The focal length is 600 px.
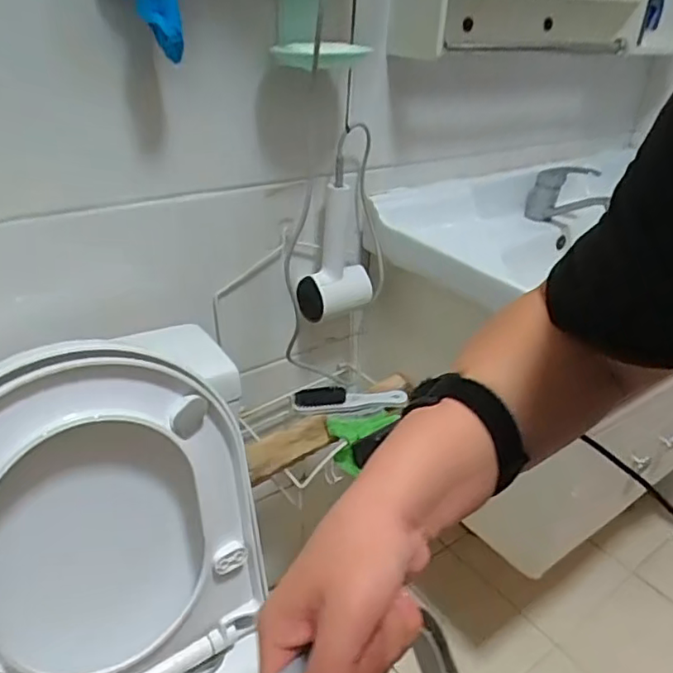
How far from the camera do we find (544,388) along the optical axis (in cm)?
36.1

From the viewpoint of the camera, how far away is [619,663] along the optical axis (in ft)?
3.879

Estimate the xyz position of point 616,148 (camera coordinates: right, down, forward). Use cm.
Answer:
(60.6, -40.7, 129.9)

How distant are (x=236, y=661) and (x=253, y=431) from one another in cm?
37.5

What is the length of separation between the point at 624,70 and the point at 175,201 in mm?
976

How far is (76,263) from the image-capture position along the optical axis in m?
0.737

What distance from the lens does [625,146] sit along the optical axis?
130.5 cm

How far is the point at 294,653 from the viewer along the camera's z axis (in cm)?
27.7

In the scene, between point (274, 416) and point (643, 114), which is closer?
point (274, 416)

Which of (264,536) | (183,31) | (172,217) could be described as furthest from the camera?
(264,536)

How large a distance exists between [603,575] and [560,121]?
39.70 inches

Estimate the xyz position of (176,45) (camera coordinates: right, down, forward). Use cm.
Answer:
(-15.2, -27.6, 56.9)

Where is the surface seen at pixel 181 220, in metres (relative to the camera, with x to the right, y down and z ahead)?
(-0.200, -0.150, 0.776)

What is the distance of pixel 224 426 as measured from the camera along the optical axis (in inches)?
25.32

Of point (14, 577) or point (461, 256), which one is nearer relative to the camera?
point (14, 577)

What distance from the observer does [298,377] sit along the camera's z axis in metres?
1.037

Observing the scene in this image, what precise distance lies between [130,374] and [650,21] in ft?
3.683

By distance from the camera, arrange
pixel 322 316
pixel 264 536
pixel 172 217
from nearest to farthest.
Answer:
1. pixel 172 217
2. pixel 322 316
3. pixel 264 536

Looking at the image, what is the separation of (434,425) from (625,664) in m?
1.157

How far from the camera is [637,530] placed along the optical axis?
4.806 ft

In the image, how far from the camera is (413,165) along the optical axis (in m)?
1.002

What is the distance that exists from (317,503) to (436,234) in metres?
0.615

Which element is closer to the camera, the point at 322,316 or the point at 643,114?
the point at 322,316
